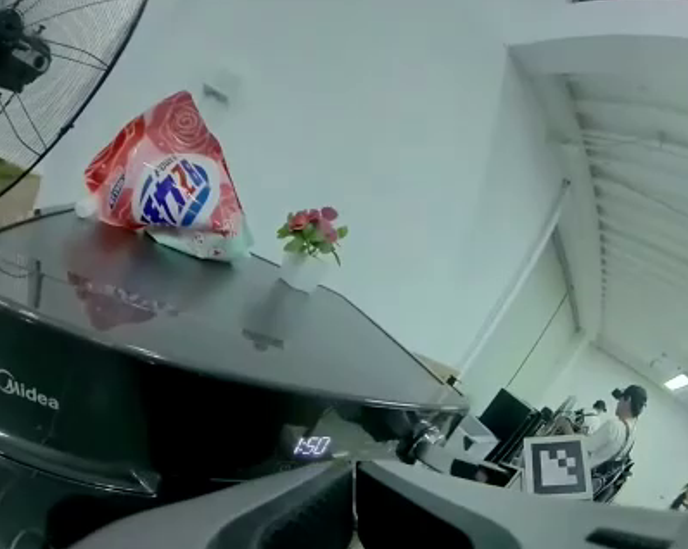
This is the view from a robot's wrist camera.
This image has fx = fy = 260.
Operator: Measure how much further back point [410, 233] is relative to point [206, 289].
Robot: 37.0 in
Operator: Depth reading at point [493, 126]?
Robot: 48.0 in
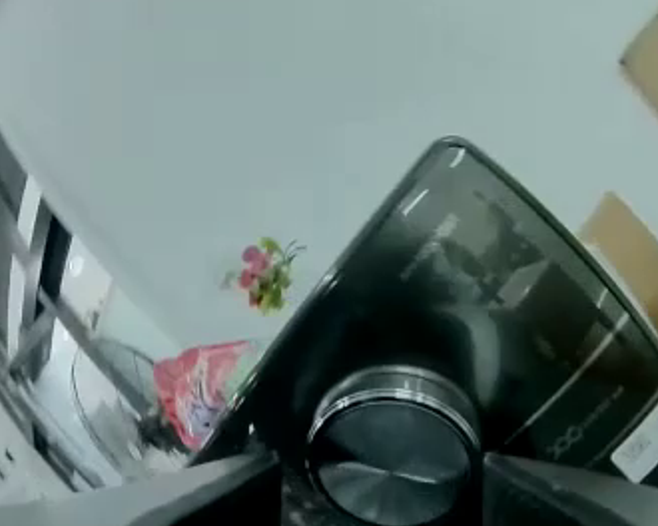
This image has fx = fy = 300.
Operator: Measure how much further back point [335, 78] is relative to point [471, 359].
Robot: 30.4 in
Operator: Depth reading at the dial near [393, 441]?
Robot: 3.5 in
